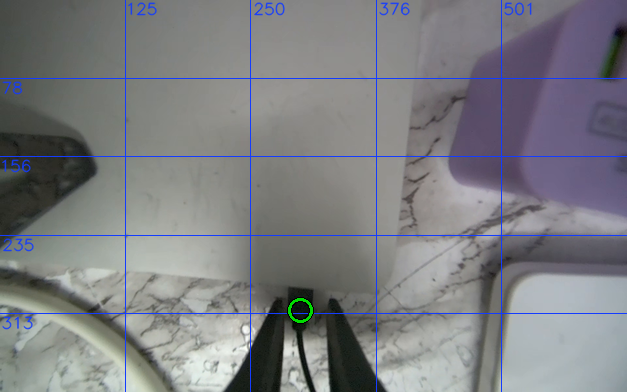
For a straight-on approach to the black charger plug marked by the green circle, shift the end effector 0.3 cm left and 0.6 cm up.
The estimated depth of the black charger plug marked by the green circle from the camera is 9.1 cm.
